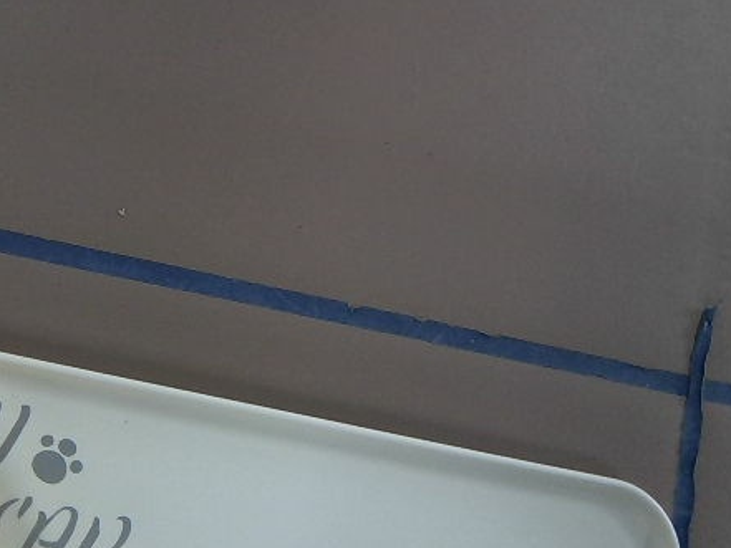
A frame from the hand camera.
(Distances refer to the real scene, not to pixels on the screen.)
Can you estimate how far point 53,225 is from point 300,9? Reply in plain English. ~15.3 centimeters
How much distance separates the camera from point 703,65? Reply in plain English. 39.8 centimeters, roughly.
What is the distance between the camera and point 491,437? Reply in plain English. Maybe 35.3 centimeters.
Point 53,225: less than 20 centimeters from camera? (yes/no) No.
